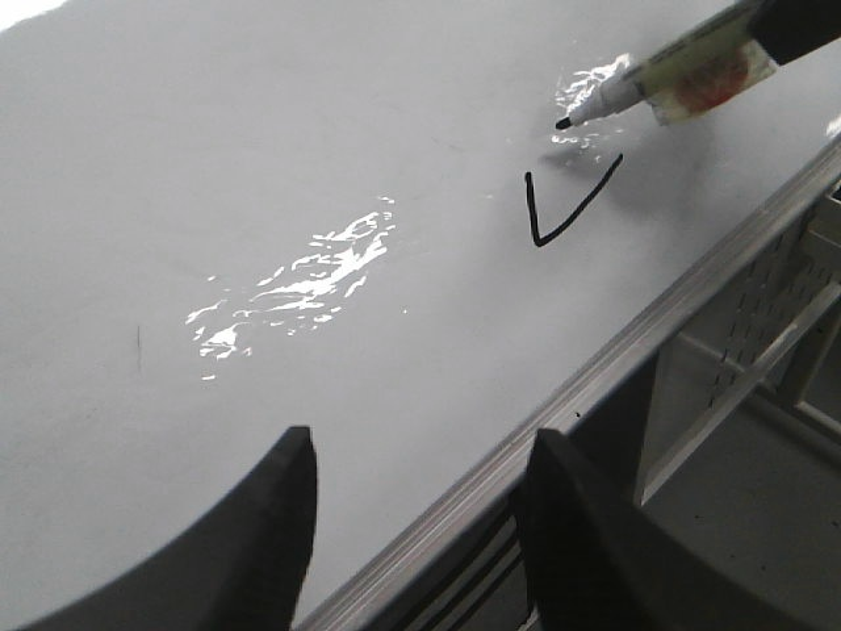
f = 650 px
Turning the photo upside down by spinning it 180 degrees, on which side would the whiteboard @ (264, 229) appear, left or right?
A: left
B: right

B: right

To get rid of the part of the whiteboard @ (264, 229) with a single half-width crop, which side should I cut away, right or left?
A: left
B: right

A: left

